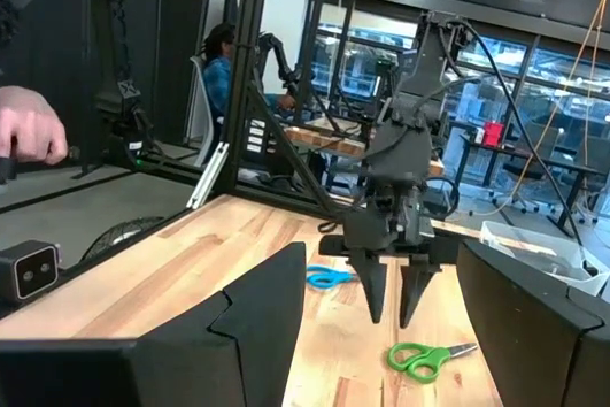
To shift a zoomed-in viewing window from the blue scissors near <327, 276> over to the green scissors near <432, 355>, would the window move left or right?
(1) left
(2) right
2

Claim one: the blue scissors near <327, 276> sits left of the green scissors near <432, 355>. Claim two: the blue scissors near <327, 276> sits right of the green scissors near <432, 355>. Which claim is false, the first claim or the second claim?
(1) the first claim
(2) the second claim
2

